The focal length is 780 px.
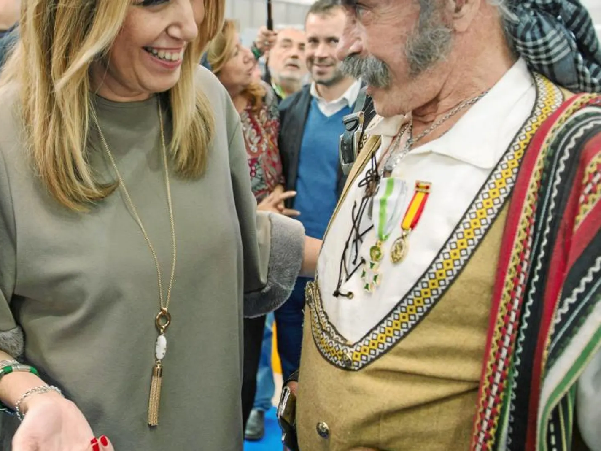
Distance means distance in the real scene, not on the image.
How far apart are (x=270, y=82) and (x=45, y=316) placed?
3824mm

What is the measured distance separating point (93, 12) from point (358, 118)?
0.65 m

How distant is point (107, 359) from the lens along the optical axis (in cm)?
140

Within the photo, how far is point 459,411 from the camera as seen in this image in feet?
3.85

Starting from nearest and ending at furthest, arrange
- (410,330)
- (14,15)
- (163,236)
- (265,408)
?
(410,330) → (163,236) → (14,15) → (265,408)

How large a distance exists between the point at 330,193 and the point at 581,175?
89.8 inches

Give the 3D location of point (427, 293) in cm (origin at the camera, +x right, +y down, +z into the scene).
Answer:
(19, 10, 118)

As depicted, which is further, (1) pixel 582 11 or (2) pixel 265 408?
(2) pixel 265 408

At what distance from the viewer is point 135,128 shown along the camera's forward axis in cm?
151

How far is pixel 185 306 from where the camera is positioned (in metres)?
1.49

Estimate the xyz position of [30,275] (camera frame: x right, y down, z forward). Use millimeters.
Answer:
(-467, 87, 1353)

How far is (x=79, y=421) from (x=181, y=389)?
26 cm

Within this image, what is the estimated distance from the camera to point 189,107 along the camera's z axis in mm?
1548

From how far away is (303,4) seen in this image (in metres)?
12.4

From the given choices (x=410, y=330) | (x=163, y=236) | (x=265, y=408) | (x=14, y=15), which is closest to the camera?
(x=410, y=330)

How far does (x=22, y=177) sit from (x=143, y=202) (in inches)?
8.8

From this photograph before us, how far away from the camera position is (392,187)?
1.29 m

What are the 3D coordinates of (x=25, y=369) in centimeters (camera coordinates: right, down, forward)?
(-47, 25, 135)

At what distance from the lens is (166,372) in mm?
1481

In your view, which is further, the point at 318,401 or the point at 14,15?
the point at 14,15

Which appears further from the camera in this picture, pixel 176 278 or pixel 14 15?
pixel 14 15

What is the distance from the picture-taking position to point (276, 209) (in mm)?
3341

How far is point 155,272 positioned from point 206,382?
0.82 ft
